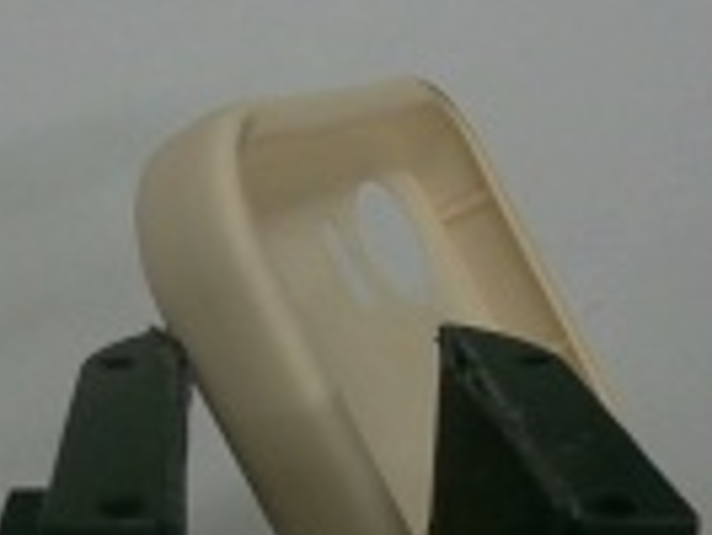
Is the spot at pixel (286, 462) more distant from the camera than 0.2 m? Answer: No
Tell me the distance from the viewpoint to the spot at pixel (511, 532). Answer: The camera is 0.086 m from the spot at pixel (511, 532).
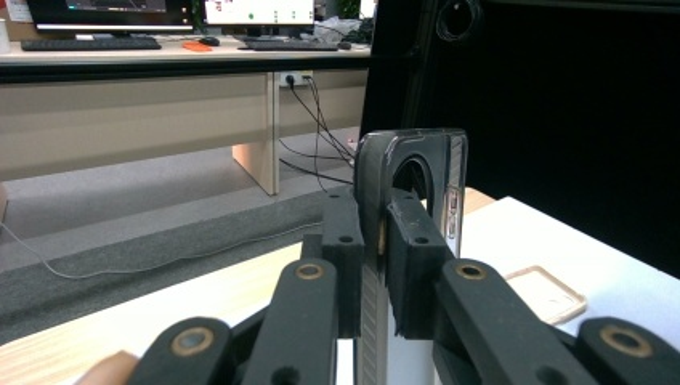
Is the spot at pixel (326, 243) more distant from the camera than 0.2 m? Answer: No
Tell me the distance from the viewpoint to the spot at pixel (470, 249). Answer: The camera is 0.531 m from the spot at pixel (470, 249).
